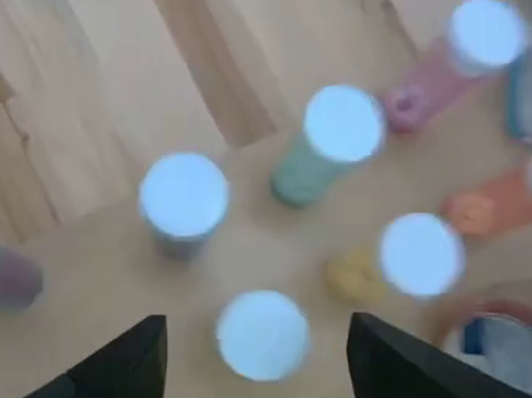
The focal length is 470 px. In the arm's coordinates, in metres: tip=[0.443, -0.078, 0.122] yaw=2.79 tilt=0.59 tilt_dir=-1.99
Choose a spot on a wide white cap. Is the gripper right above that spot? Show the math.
Wide white cap: pixel (422, 252)
Spot straight below the gripper: (249, 339)
Gap right in the picture: about 0.052 m
Gap up in the picture: about 0.026 m
Picture right, in the arm's axes = (cos(yaw), sin(yaw)) = (cos(2.79), sin(2.79)) = (-0.939, 0.344)
Picture up, in the arm's axes = (-sin(yaw), cos(yaw)) = (-0.344, -0.939)
Move = gap right * picture right + gap up * picture up = 0.052 * (-0.939, 0.344) + 0.026 * (-0.344, -0.939) = (-0.058, -0.007) m
Goal = tip + move = (0.443, -0.078) + (-0.058, -0.007) = (0.385, -0.085) m
Length of the move = sqrt((-0.058)^2 + (-0.007)^2) = 0.058 m
Lined up (within 0.02 m)? 0.058 >= 0.02, so no
